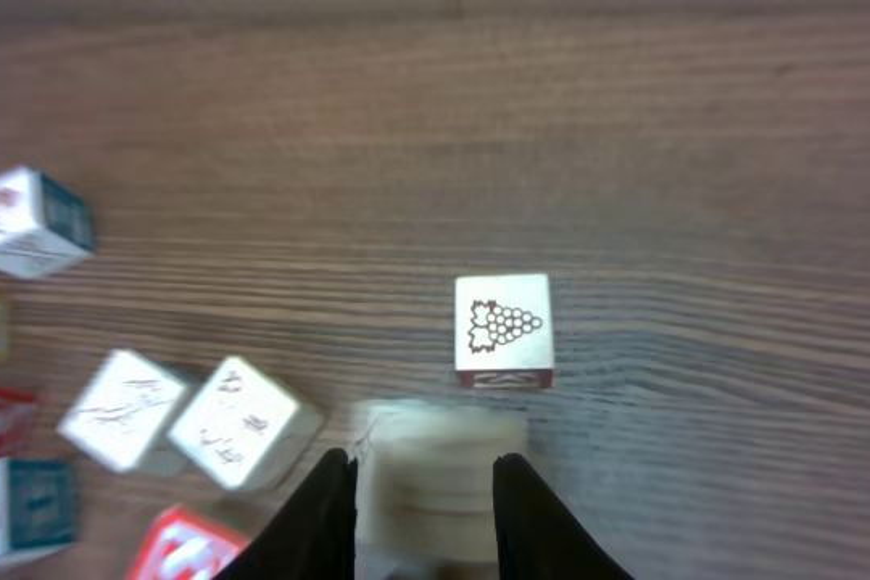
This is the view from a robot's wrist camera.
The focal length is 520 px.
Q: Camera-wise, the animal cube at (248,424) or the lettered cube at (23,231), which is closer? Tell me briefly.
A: That would be the animal cube.
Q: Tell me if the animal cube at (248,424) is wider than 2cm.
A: yes
